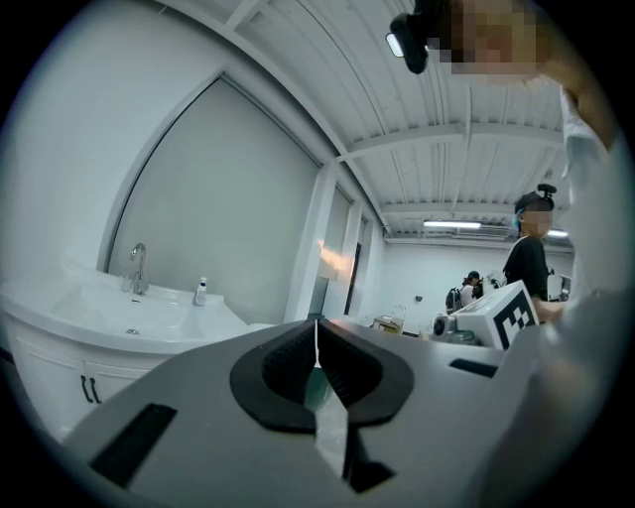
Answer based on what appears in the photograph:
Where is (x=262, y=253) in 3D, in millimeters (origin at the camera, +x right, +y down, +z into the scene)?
(-463, 17, 1247)

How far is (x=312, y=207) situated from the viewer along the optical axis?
1.694 m

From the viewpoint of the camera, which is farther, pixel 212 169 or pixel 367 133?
pixel 367 133

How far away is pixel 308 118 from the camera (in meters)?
1.326

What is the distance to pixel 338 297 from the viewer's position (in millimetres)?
2272

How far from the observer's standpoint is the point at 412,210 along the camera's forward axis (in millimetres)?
2613

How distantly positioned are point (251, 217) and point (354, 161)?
1622 millimetres

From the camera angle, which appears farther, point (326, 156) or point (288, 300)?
point (326, 156)

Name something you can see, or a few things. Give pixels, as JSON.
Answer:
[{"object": "vanity", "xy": [80, 337]}]

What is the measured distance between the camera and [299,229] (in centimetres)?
159.4

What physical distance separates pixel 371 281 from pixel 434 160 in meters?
2.547

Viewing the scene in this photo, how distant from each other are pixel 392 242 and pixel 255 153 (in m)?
3.910

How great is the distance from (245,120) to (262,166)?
442 mm

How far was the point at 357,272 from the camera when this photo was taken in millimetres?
2971

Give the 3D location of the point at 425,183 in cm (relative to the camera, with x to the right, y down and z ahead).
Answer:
(179.1, -112.9, 201.0)

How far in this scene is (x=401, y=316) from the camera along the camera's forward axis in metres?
3.287

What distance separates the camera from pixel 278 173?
1.312 meters

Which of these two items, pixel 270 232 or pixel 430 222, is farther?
pixel 430 222
